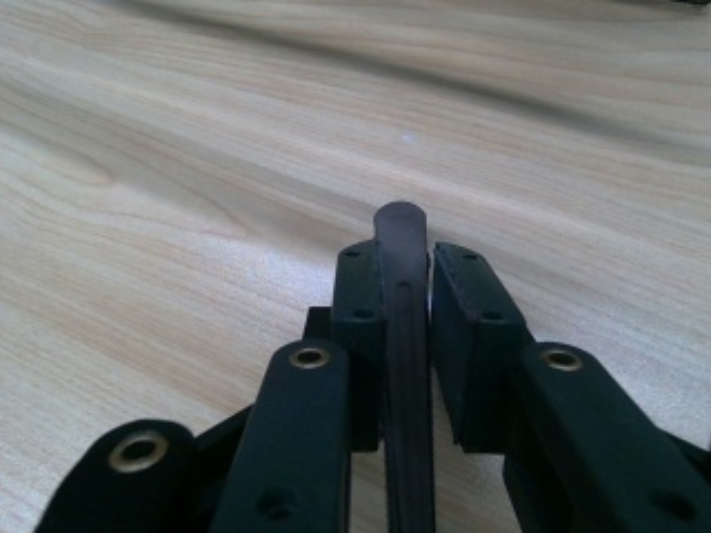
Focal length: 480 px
farther object (the thin dark flat handle at pixel x=405, y=323 | the surface at x=194, y=316) - The surface at x=194, y=316.
distance between the surface at x=707, y=163 and the thin dark flat handle at pixel x=405, y=323 - 10 centimetres.
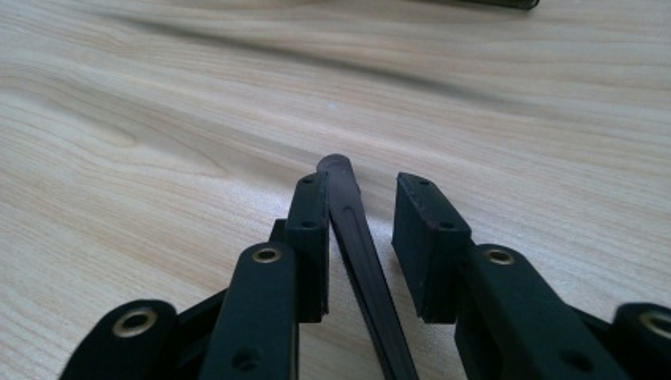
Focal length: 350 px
farther object (the surface at x=611, y=18 | the thin black rod at pixel x=353, y=230) - The surface at x=611, y=18.
distance between the thin black rod at pixel x=353, y=230 and the surface at x=504, y=186 - 6 centimetres.
